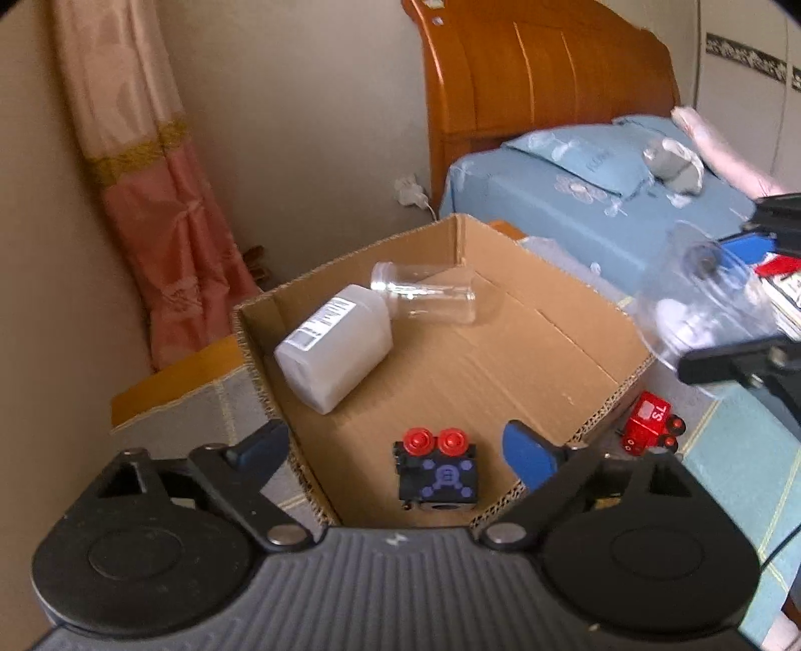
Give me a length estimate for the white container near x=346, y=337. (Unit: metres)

approximately 0.097 metres

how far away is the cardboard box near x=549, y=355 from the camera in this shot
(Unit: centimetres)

approximately 30.3 centimetres

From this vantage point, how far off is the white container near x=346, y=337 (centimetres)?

approximately 26.6 centimetres

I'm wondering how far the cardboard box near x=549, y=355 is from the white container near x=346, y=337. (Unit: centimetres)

approximately 17.2 centimetres

